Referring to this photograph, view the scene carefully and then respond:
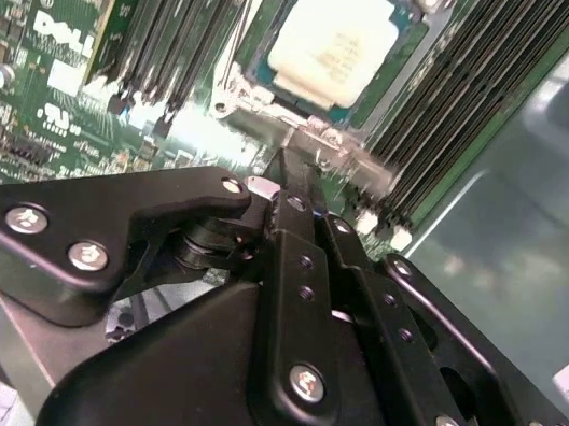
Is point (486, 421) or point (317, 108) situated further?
point (317, 108)

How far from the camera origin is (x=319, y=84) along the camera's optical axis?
18.1 cm

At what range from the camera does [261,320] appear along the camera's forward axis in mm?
79

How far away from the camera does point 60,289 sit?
64 mm

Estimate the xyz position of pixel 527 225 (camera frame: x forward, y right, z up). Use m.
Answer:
(0.171, 0.095, -0.005)

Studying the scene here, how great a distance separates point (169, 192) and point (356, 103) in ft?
0.387

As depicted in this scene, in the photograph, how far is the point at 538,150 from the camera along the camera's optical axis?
182mm

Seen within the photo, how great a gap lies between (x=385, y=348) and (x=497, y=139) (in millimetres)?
158

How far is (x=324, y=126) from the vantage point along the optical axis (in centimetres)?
19.5

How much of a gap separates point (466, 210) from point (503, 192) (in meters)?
0.021

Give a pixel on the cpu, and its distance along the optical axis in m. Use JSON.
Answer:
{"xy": [333, 39], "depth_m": 0.172}

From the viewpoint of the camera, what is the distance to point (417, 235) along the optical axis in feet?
0.749

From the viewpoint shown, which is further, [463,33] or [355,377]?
[463,33]

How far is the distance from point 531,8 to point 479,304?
0.123 meters

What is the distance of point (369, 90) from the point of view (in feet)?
0.622

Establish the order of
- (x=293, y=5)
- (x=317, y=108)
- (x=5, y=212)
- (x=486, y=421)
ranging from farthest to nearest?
1. (x=317, y=108)
2. (x=293, y=5)
3. (x=486, y=421)
4. (x=5, y=212)

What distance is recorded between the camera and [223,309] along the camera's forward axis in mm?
80

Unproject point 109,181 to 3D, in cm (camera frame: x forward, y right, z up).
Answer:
(9.0, -3.8, 0.7)
